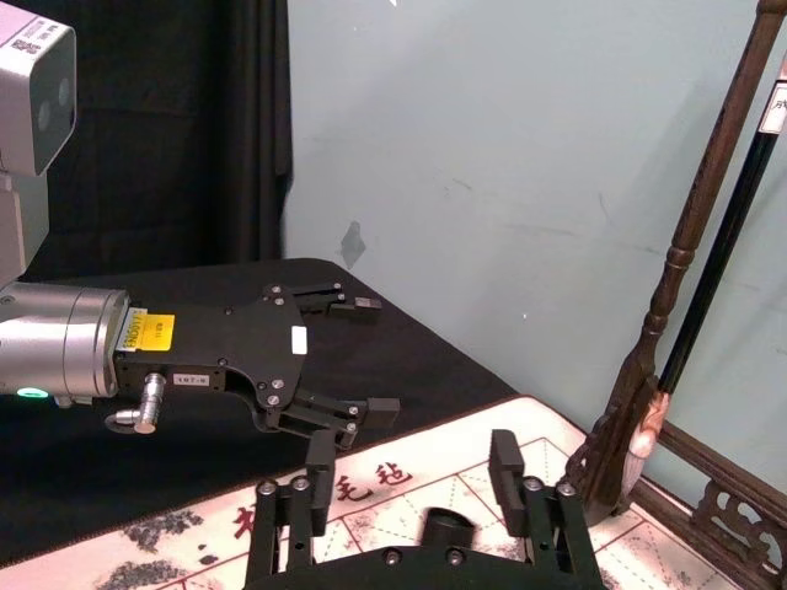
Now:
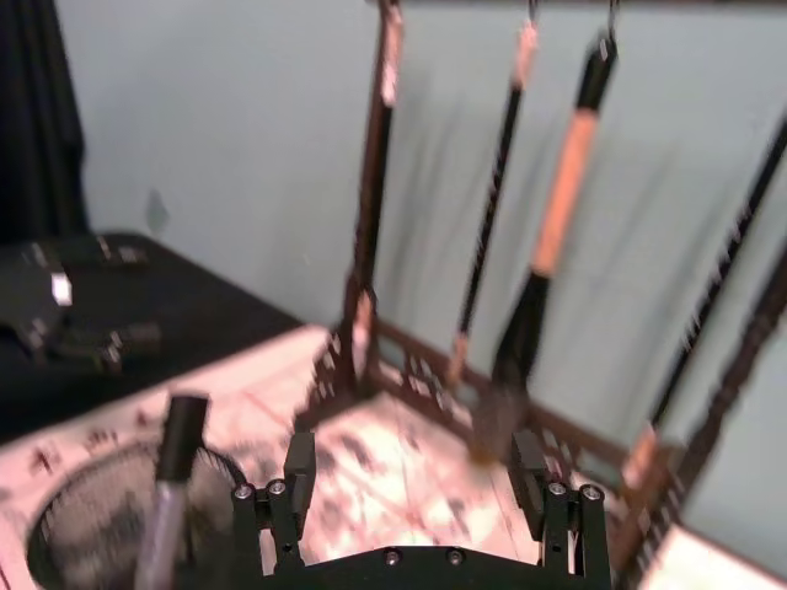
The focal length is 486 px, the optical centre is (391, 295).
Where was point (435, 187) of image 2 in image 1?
[740, 250]
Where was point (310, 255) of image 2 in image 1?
[531, 312]
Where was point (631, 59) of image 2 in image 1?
out of view
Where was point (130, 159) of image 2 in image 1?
[335, 190]
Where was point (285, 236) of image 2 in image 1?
[501, 287]
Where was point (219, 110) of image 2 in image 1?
[440, 143]
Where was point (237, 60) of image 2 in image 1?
[470, 91]
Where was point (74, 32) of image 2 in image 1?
[300, 70]
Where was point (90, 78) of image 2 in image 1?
[308, 111]
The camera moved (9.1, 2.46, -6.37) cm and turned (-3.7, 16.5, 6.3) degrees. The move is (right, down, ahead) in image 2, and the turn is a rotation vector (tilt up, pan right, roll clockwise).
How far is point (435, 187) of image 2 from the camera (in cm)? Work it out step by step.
Match in image 1: (740, 250)
Lens distortion: small
Corrected for the turn = (740, 250) rotated by (3.7, -16.5, -6.3) degrees = (555, 200)
Shift in x = 555 − 435 = 120 px
Pixels from centre = 555 − 391 = 164 px
Depth = (focal length × move right − pixels from centre × move ahead) / shift = (486 × 9.1 − 164 × (-6.37)) / 120 = (4422.6 − (-1044.68)) / 120 = 5467.28 / 120 = 45.6 cm
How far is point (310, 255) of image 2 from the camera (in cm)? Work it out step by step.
Match in image 1: (531, 312)
Lens distortion: small
Corrected for the turn = (531, 312) rotated by (3.7, -16.5, -6.3) degrees = (387, 273)
Shift in x = 387 − 310 = 77 px
Pixels from centre = 387 − 391 = -4 px
Depth = (focal length × move right − pixels from centre × move ahead) / shift = (486 × 9.1 − (-4) × (-6.37)) / 77 = (4422.6 − 25.48) / 77 = 4397.12 / 77 = 57.1 cm
